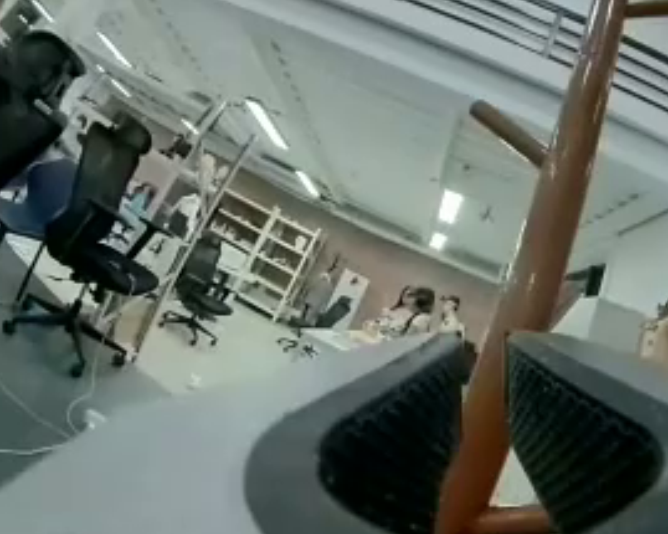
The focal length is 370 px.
Could you figure out which of the spot at pixel [199, 279] and the spot at pixel [401, 259] is farther away? Reply in plain English. The spot at pixel [401, 259] is further away.
distance from camera to the spot at pixel [547, 217], in m? Reply in plain English. Around 0.18m.
Distance of the spot at pixel [351, 8] from the lens, in m? Reply in plain English. I'd estimate 2.30m.
How far does the spot at pixel [398, 28] lie from the point of view of this shot, in m? Reply in plain English. Roughly 2.23m from the viewpoint.
